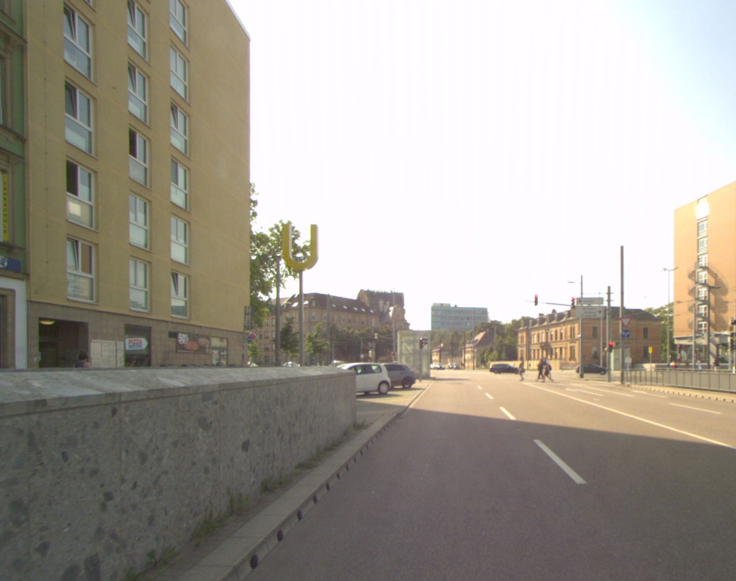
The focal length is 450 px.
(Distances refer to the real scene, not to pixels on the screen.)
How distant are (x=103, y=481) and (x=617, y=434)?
8.86m

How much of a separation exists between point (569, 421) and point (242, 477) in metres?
8.77

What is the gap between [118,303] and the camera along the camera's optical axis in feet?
65.7

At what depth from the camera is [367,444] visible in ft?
26.8

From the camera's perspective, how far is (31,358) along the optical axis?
16.2 meters

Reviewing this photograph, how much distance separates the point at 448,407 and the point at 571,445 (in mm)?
7473

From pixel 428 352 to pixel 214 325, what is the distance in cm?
1799

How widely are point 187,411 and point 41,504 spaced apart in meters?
1.30

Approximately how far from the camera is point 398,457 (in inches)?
291

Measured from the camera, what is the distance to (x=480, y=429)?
387 inches

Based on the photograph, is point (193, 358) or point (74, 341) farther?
point (193, 358)

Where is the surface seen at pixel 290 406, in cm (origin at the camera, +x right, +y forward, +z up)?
(-95, 596, -152)

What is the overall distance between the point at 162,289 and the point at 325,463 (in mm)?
18278

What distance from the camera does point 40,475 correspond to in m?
2.49

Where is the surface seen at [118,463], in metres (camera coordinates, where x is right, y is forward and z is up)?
(-1.52, 3.01, -1.11)

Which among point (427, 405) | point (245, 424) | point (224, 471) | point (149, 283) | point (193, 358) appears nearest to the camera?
point (224, 471)

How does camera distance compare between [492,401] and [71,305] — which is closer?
[492,401]

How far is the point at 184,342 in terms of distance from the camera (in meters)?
24.1

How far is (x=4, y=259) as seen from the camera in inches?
628

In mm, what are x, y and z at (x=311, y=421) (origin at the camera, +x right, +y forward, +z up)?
(-783, 6703, -1965)

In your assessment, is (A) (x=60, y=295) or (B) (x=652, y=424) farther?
(A) (x=60, y=295)

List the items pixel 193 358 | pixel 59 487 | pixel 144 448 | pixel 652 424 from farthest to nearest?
pixel 193 358
pixel 652 424
pixel 144 448
pixel 59 487

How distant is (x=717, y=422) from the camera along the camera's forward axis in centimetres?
961
